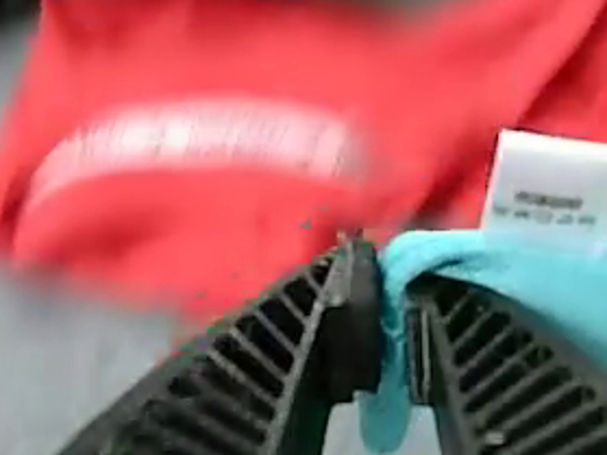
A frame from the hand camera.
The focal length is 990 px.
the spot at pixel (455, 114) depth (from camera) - 327mm
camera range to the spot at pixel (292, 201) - 319mm
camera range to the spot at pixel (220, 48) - 354mm
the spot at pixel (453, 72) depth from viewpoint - 336mm
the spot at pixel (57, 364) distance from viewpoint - 334mm
